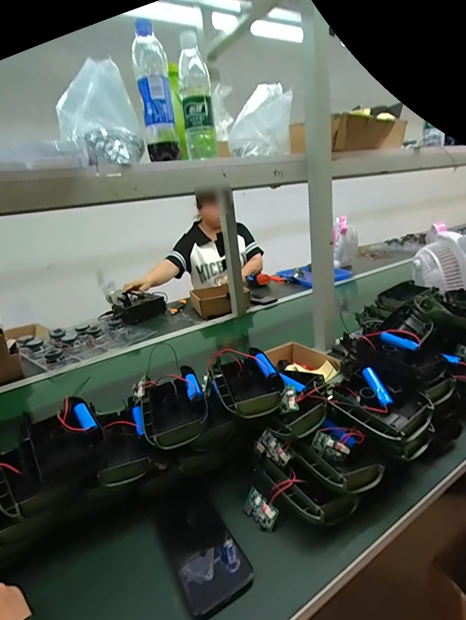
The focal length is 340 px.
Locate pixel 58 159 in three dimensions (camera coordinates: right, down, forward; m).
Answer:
(-0.249, -0.216, 0.486)

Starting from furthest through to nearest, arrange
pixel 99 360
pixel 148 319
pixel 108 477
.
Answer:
pixel 148 319, pixel 99 360, pixel 108 477

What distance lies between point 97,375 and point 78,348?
0.17 metres

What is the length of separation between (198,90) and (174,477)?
0.71 m

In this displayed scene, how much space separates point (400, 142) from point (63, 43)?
88.6 cm

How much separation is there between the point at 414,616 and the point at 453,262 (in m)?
0.92

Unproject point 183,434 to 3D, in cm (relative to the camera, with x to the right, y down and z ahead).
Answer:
(-6.9, 17.3, 47.4)

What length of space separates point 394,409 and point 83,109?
714mm

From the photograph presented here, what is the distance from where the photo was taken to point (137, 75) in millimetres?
619

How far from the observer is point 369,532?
1.407ft

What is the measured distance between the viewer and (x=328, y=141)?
2.468 ft

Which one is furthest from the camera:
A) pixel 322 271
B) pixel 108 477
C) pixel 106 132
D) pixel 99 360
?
pixel 99 360

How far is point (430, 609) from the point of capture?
82.2 cm

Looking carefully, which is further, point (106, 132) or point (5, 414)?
point (5, 414)

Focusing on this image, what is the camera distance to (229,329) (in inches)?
48.31

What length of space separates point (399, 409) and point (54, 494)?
0.48m

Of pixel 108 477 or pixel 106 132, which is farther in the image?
pixel 106 132

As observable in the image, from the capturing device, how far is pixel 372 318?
0.89 m

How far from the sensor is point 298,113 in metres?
0.86

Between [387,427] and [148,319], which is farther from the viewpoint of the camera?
[148,319]

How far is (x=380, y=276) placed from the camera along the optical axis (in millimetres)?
1643

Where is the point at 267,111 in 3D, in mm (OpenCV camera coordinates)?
(79, -448, 764)

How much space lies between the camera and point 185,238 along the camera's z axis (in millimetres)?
1797
